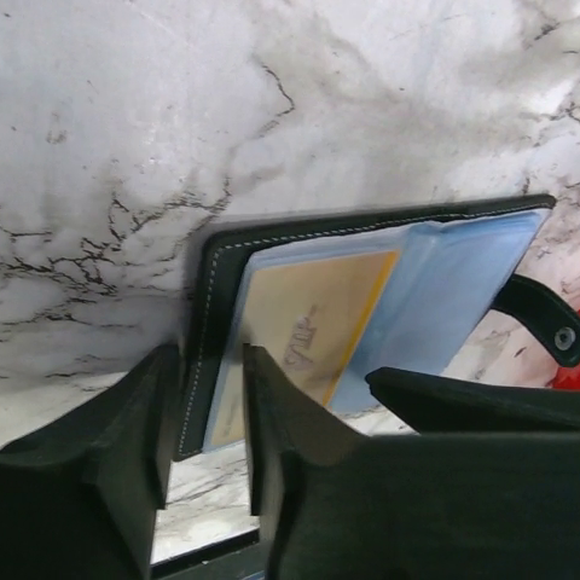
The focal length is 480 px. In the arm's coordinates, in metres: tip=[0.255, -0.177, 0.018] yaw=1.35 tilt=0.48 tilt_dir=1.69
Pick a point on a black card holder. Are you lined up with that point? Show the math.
Black card holder: pixel (227, 250)
Going straight down, the gripper lands at: (208, 355)
Offset right in the image ≈ 0.007 m
Offset up in the image ≈ 0.038 m
Image right, in the arm's axes = (cos(yaw), sin(yaw)) = (cos(1.35), sin(1.35)) = (0.219, 0.976)
Image up, in the arm's axes = (-sin(yaw), cos(yaw)) = (-0.976, 0.219)
Move = offset right · image right + offset up · image up = 0.007 · (0.219, 0.976) + 0.038 · (-0.976, 0.219) = (-0.036, 0.015) m
New position = tip + move = (0.255, -0.177) + (-0.036, 0.015) = (0.219, -0.162) m
Distance to move = √((-0.036)² + 0.015²) = 0.039 m
Lined up (within 0.02 m)? 0.039 ≥ 0.02, so no
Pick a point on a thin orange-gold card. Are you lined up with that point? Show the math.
Thin orange-gold card: pixel (307, 311)
Going straight down, the gripper lands at: (208, 355)
Offset right in the image ≈ 0.034 m
Offset up in the image ≈ 0.007 m
Image right, in the arm's axes = (cos(yaw), sin(yaw)) = (cos(1.35), sin(1.35)) = (0.219, 0.976)
Image up, in the arm's axes = (-sin(yaw), cos(yaw)) = (-0.976, 0.219)
Move = offset right · image right + offset up · image up = 0.034 · (0.219, 0.976) + 0.007 · (-0.976, 0.219) = (0.001, 0.035) m
New position = tip + move = (0.255, -0.177) + (0.001, 0.035) = (0.256, -0.142) m
Distance to move = √(0.001² + 0.035²) = 0.035 m
Lined up (within 0.02 m)? 0.035 ≥ 0.02, so no
